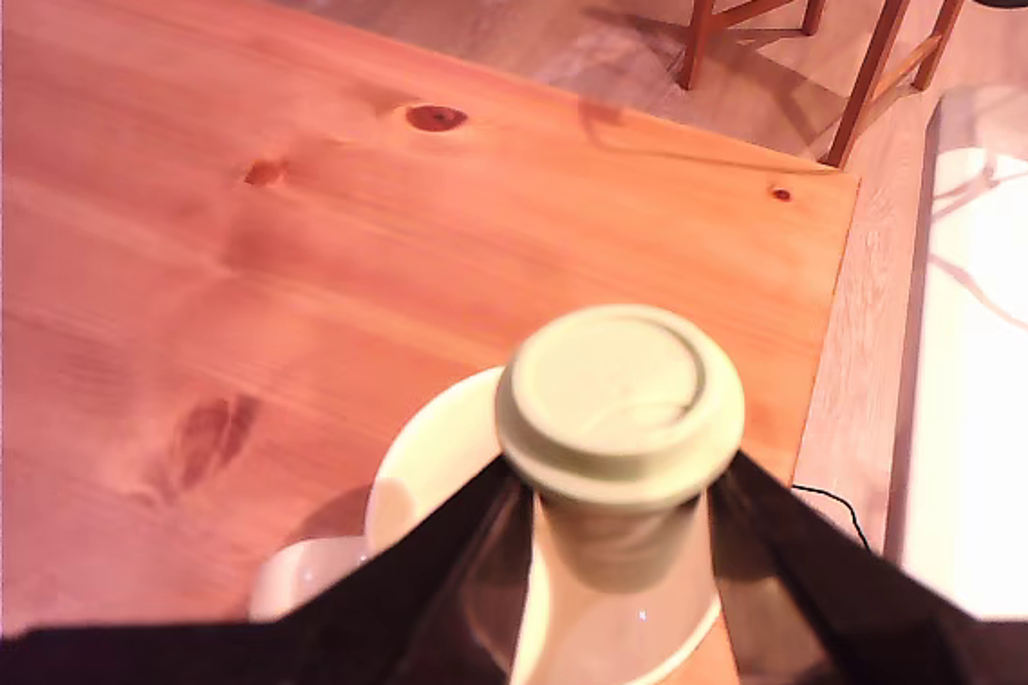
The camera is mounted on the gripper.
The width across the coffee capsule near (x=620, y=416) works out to 32 millimetres.
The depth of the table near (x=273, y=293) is 319 millimetres.
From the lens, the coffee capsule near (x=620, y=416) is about 111 millimetres away.
